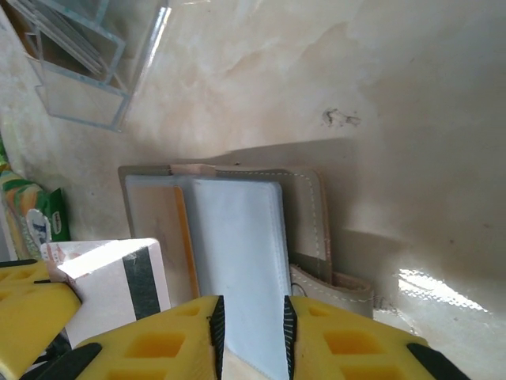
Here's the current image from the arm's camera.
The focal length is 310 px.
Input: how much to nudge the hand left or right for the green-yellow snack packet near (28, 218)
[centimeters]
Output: left 23.1
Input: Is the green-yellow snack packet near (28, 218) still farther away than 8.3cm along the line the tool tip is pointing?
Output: yes
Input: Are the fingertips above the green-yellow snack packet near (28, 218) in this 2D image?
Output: no
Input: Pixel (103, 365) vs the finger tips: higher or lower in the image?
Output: lower
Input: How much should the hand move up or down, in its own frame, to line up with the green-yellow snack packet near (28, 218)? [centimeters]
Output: down 8.8
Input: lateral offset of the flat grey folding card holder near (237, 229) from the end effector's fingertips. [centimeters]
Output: left 0.7
